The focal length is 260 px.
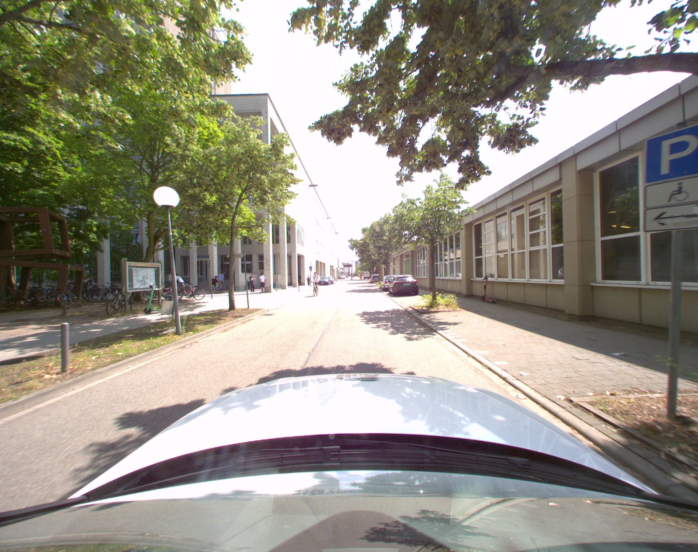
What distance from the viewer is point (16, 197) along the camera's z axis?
1456 centimetres

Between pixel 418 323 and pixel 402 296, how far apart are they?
9.38 m

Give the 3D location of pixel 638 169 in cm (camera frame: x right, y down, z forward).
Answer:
(277, -101, 254)

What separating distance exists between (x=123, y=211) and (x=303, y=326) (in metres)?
10.5

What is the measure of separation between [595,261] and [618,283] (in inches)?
32.6

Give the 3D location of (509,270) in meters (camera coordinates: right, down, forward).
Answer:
(6.79, -0.19, 11.36)

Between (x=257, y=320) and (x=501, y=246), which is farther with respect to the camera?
(x=501, y=246)

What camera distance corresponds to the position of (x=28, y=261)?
12.1 m

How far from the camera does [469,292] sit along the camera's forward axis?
14.9 m

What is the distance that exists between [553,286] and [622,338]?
3540 mm

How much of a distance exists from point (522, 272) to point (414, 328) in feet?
20.6

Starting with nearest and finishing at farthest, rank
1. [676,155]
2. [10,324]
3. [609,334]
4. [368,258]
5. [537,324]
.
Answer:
1. [676,155]
2. [609,334]
3. [537,324]
4. [10,324]
5. [368,258]

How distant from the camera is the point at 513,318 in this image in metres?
8.00

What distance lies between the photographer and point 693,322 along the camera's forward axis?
16.6ft

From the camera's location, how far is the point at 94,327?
7.83 metres

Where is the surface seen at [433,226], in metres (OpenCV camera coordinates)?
(3.17, -1.91, 10.46)

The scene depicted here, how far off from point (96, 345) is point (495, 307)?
1237 cm

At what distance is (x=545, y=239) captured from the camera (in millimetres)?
9377

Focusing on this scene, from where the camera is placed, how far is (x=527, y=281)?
32.5 ft

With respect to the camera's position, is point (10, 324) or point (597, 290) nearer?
point (597, 290)

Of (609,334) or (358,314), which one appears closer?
(609,334)

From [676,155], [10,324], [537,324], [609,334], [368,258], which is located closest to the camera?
[676,155]

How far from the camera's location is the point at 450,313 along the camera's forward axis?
9.48m
